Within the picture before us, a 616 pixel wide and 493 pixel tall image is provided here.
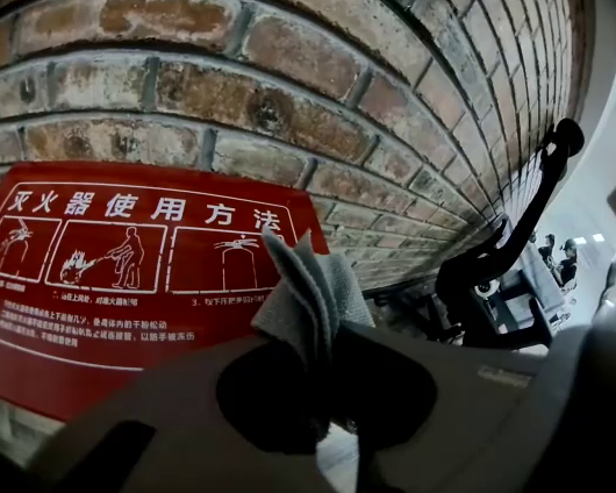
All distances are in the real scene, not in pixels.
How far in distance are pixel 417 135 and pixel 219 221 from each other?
0.273 m

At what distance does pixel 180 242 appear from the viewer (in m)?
0.103

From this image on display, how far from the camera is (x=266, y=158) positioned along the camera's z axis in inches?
7.06

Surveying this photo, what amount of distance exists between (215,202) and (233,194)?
0.79 inches

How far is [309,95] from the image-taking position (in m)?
0.135

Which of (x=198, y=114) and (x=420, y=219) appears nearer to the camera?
(x=198, y=114)

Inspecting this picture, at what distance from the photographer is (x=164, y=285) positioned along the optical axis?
8.5 cm

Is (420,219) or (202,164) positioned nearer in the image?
(202,164)

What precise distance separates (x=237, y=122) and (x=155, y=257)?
0.449 feet

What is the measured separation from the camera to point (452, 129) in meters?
0.197

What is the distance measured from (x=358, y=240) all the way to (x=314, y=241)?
9.67 inches

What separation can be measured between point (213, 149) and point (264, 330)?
6.85 inches

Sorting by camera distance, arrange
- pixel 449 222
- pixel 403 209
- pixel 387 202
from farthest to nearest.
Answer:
pixel 449 222 → pixel 403 209 → pixel 387 202

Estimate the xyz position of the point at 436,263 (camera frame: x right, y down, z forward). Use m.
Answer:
(0.771, 0.109, 0.913)

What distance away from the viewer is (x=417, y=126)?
0.185 m

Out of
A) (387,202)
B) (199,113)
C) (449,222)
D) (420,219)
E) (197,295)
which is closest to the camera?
(197,295)

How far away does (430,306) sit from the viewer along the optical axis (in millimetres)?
938

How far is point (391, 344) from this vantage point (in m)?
0.063

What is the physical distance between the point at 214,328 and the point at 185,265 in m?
0.043

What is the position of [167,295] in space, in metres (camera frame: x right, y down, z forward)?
(-0.079, 0.029, 0.084)

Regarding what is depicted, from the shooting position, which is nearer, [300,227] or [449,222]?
[300,227]

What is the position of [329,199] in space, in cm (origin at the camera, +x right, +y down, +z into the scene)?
(3.3, -7.2, 25.9)

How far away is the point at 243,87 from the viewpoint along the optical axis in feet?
0.378
